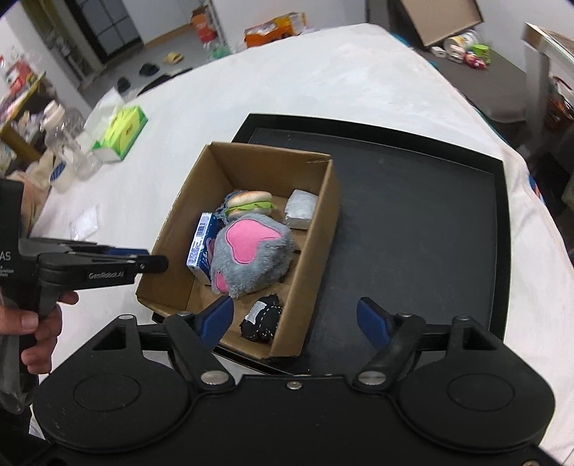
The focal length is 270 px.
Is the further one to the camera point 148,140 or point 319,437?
point 148,140

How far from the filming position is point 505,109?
428 millimetres

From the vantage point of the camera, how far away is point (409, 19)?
49.1 centimetres

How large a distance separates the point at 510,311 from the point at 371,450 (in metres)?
0.35

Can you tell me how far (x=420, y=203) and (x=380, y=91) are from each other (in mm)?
262

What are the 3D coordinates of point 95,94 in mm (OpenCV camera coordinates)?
(-1872, -1339, 1745)

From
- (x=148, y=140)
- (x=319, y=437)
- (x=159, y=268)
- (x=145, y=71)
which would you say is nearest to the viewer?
(x=319, y=437)

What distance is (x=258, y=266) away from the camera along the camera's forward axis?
10.10 inches

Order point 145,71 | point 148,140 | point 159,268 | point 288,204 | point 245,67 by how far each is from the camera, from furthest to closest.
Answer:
point 145,71, point 245,67, point 148,140, point 288,204, point 159,268

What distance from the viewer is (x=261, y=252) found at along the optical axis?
0.26 m

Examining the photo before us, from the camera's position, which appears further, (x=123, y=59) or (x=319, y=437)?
(x=123, y=59)

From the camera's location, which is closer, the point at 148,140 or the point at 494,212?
the point at 494,212

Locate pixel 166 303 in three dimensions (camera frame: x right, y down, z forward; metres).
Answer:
(-0.146, 0.078, 0.278)

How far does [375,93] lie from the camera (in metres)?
0.45

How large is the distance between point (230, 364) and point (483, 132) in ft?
1.78

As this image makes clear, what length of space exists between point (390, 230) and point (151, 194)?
39.7 centimetres

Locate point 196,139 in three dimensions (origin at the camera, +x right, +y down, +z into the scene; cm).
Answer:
(-18.7, -18.5, 46.8)

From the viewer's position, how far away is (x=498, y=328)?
0.23m

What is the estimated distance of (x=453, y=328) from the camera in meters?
0.08

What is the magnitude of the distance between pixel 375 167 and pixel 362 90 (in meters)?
0.21

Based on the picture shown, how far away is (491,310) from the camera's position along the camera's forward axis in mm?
260

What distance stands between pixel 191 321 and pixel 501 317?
32.4 centimetres

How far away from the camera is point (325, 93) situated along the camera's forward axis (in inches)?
18.36
